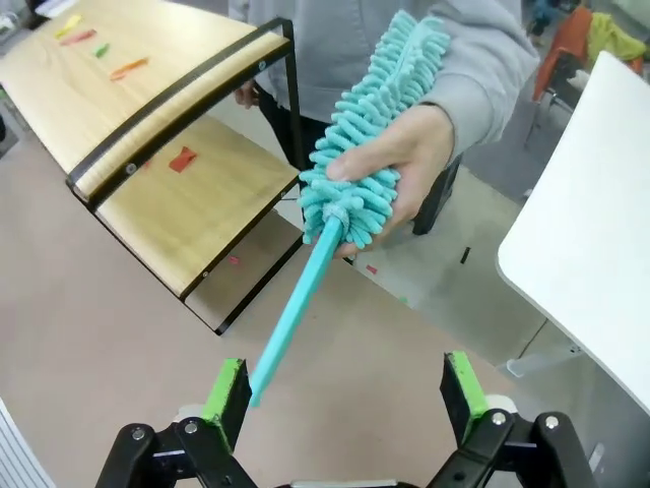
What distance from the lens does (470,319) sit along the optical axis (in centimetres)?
138.5

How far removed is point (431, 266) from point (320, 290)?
105.1 cm

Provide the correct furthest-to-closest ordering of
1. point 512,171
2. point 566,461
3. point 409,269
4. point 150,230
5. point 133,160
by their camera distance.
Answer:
point 512,171, point 409,269, point 150,230, point 133,160, point 566,461

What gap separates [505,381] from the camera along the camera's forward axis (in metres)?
0.47

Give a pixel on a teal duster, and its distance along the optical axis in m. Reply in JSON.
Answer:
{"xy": [364, 114], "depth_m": 0.279}

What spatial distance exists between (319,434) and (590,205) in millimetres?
678

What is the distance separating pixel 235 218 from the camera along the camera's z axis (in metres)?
0.40

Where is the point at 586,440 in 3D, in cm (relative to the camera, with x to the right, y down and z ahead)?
(111.9, 80.5, 112.0)

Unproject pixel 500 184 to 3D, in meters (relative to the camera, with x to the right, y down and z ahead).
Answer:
(0.880, -0.334, 1.664)

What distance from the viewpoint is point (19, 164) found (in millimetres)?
660

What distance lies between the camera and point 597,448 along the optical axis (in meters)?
1.08

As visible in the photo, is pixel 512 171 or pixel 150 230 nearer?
pixel 150 230

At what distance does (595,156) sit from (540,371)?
0.96 metres

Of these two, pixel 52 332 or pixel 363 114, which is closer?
pixel 363 114

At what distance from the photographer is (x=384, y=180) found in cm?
26.6

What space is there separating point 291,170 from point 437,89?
19.6 cm

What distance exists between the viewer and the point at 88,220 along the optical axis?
0.59 metres

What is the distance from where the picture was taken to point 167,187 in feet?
1.39
